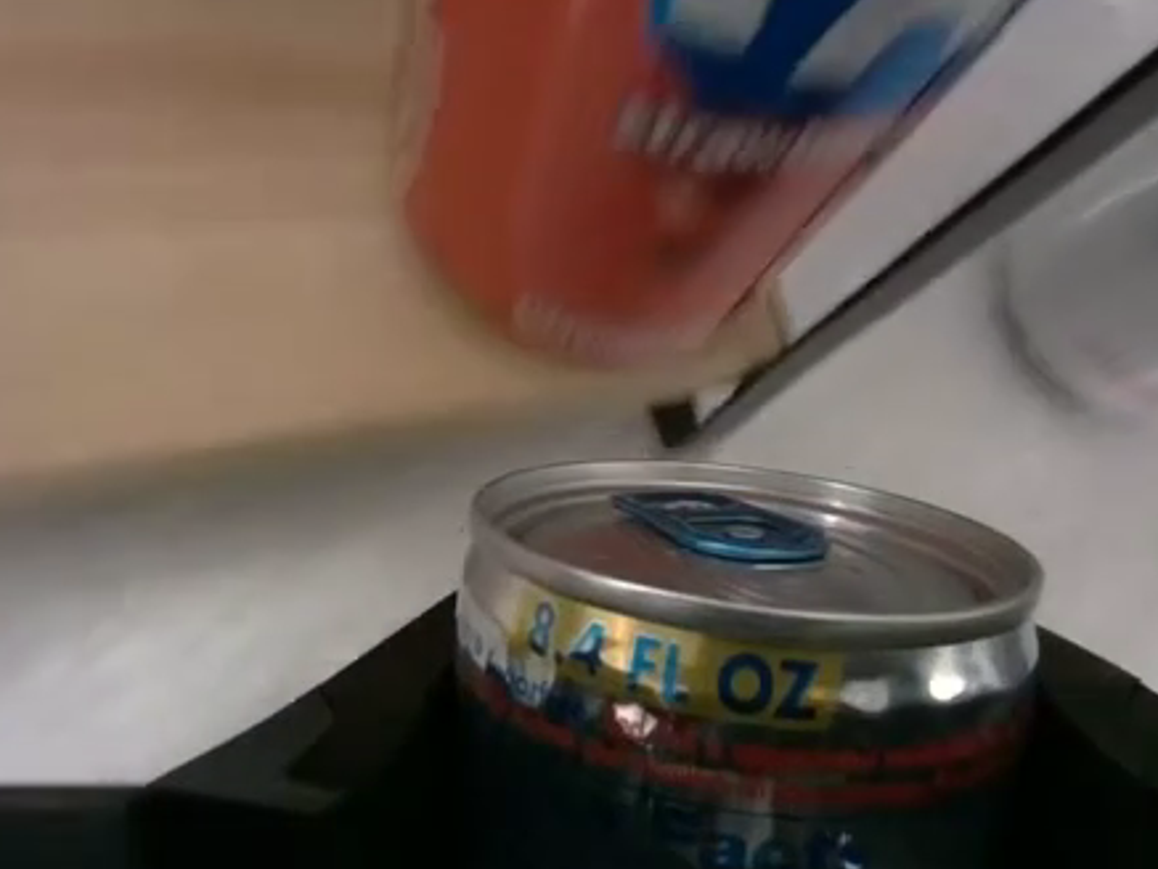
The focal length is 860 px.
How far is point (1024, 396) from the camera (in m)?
0.227
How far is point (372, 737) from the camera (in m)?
0.066
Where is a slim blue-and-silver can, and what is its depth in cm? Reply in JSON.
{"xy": [751, 618], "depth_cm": 5.9}
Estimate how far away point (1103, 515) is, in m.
0.224
